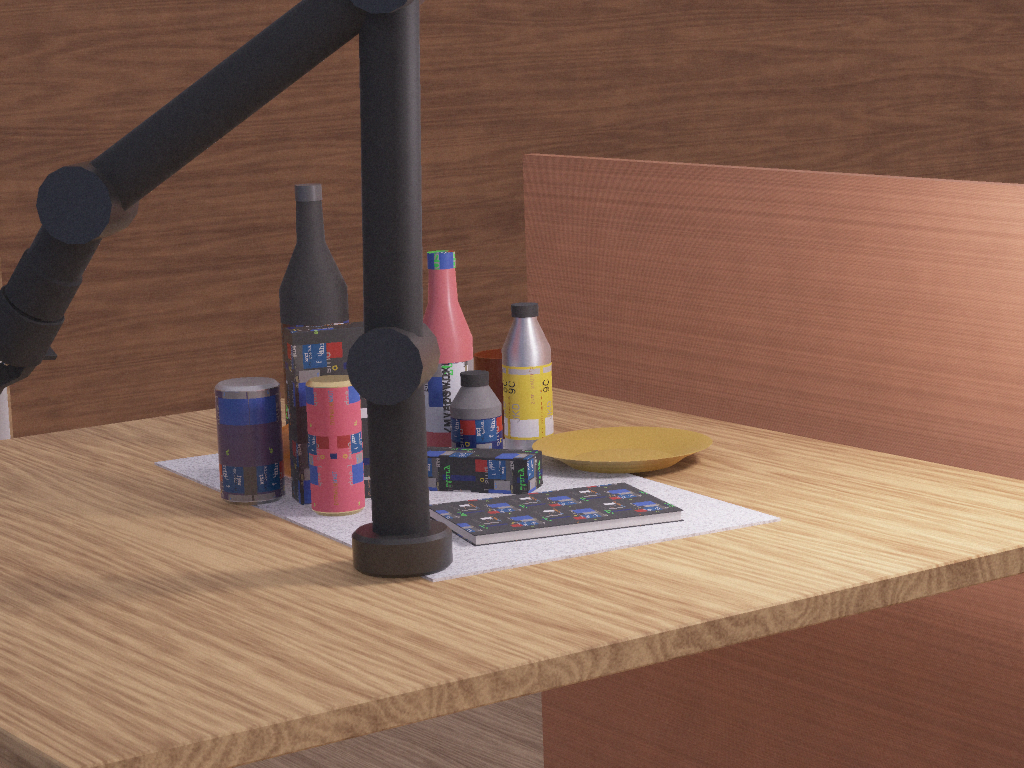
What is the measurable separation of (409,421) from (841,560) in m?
0.402

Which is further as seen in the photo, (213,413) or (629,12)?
(629,12)

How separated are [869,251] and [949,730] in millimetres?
551

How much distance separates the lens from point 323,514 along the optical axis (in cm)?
232.2

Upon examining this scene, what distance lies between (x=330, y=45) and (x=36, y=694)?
611mm

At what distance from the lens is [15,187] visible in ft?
15.916

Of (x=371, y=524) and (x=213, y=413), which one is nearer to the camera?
(x=371, y=524)

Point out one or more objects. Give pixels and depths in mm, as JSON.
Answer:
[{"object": "bottle", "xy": [476, 413], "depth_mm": 2446}]

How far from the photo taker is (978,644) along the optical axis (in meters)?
2.617

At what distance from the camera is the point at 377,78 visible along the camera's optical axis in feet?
6.595

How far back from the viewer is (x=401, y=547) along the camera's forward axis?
2.059 metres

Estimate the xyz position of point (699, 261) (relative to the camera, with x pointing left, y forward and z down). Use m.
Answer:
(-0.233, 2.931, -0.152)

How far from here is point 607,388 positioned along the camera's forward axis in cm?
312.0

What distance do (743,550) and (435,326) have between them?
521 millimetres

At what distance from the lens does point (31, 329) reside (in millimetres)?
2084

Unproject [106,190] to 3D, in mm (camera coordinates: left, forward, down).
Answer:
(347, 2016, -166)

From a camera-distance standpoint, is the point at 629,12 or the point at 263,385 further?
the point at 629,12

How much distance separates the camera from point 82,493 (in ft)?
8.155
